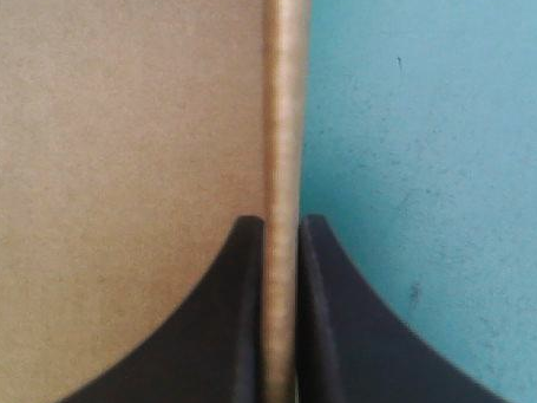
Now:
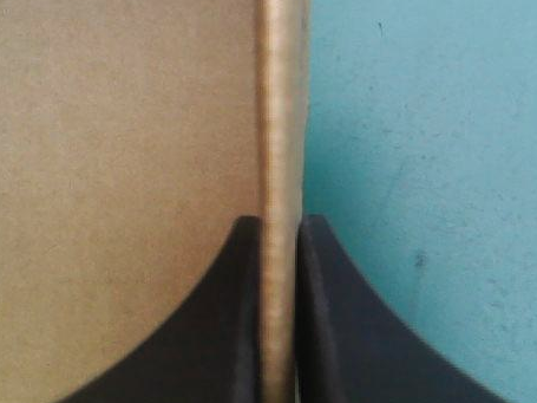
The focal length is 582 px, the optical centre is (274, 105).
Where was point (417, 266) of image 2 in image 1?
[411, 297]
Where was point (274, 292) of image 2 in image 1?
moved
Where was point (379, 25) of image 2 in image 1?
[398, 60]
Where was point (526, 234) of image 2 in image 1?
[523, 278]
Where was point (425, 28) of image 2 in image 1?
[443, 67]
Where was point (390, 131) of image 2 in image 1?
[398, 163]
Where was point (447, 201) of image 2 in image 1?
[448, 237]
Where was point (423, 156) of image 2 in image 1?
[428, 190]
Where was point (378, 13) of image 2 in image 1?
[398, 48]
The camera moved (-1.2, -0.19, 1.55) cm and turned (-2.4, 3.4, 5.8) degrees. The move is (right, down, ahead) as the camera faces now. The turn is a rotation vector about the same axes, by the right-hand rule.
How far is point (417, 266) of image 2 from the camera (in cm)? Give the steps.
Same point in image 1: (411, 297)
Lens distortion: small
With the camera's turn undone = (411, 297) rotated by (2.4, -3.4, -5.8) degrees = (391, 255)
Disparity in x = 391 − 417 = -26 px
Pixels from centre = 391 − 274 = 117 px
Depth = (focal length × move right − pixels from centre × move ahead) ÷ disparity = (582 × (-1.2) − 117 × 1.55) ÷ (-26) = (-698.4 − 181.35) ÷ (-26) = -879.75 ÷ (-26) = 33.8 cm
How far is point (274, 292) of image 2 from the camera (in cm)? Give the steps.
Same point in image 1: it moved, so can't triangulate
Estimated depth ≈ 9.1 cm
